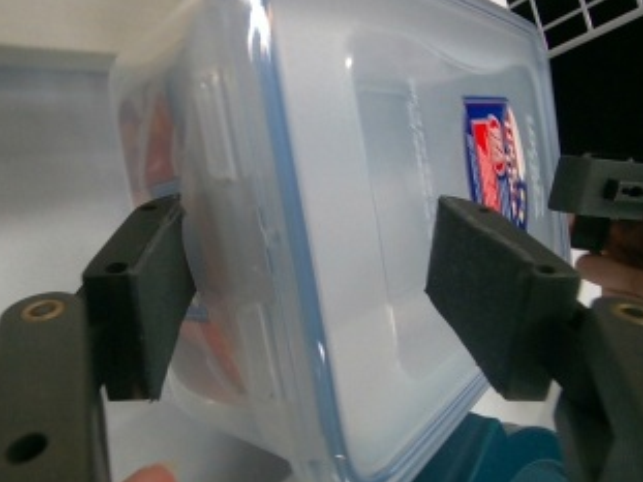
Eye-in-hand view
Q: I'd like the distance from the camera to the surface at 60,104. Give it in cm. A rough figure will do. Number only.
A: 13
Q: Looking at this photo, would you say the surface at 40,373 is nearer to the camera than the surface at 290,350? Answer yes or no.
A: Yes
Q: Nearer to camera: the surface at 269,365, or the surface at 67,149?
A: surface at 269,365
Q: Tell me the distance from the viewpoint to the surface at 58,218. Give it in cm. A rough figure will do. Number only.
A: 12
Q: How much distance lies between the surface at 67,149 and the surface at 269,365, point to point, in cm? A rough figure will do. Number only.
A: 9
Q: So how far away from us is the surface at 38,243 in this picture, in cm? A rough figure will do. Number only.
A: 11
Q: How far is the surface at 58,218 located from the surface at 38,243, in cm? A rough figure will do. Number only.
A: 1
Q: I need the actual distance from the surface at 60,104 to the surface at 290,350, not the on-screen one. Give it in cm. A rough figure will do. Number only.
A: 10
